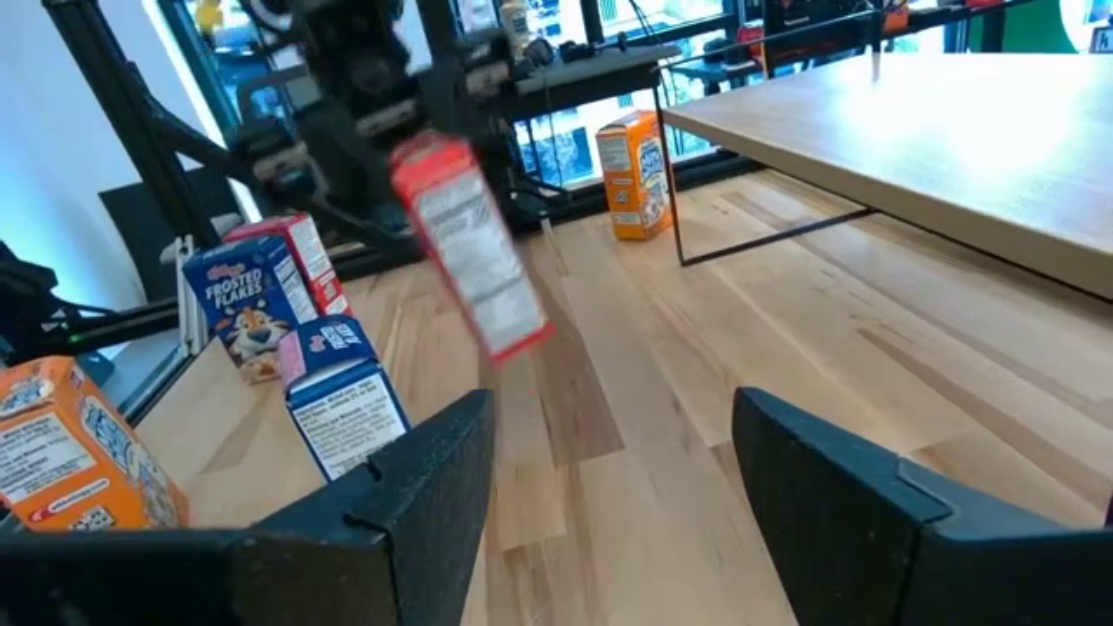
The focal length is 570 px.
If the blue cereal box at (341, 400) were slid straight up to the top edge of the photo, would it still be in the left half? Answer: Yes
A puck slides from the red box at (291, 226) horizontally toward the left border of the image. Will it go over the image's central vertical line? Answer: No
